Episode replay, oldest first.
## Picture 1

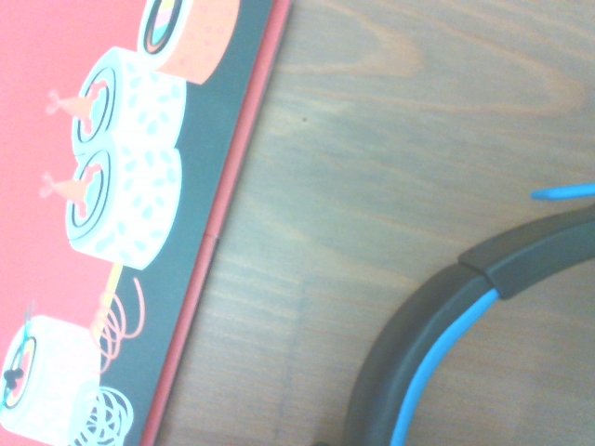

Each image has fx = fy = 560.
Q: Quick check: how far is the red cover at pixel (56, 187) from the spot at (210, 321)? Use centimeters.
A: 5.0cm
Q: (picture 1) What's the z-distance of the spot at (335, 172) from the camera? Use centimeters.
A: About 14.8cm.
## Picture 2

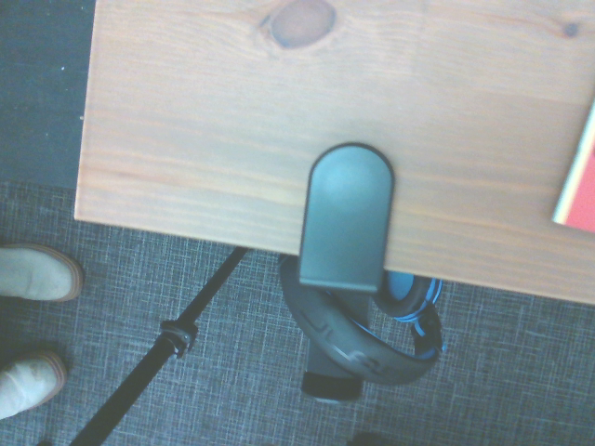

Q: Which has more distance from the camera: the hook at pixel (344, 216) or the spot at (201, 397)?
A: The spot at (201, 397) is further.
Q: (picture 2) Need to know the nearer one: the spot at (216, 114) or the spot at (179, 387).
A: The spot at (216, 114).
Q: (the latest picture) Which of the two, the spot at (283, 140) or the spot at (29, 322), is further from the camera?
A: Farther: the spot at (29, 322)
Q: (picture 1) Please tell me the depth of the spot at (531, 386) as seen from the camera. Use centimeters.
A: The spot at (531, 386) sits about 14.7cm away.
